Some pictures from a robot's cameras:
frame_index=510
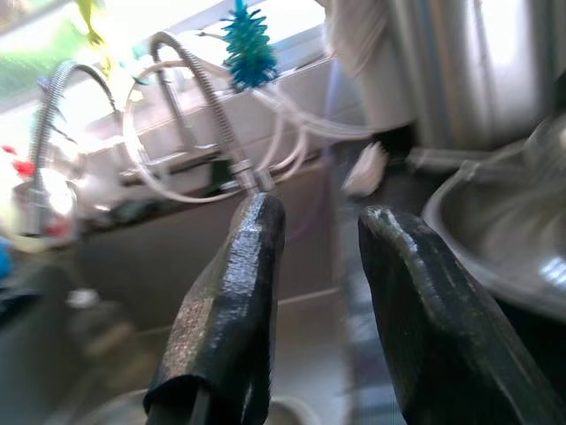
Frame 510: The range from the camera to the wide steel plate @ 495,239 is 19.1 centimeters.
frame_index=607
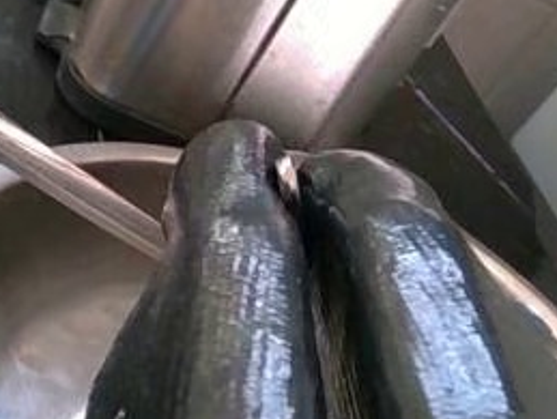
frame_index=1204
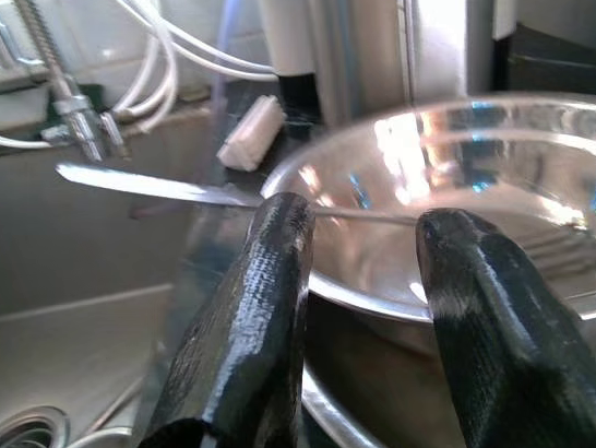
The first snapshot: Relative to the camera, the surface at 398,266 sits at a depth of 7.0 centimeters.
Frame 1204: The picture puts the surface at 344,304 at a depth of 13.0 centimeters.
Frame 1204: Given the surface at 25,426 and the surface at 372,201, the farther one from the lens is the surface at 25,426.
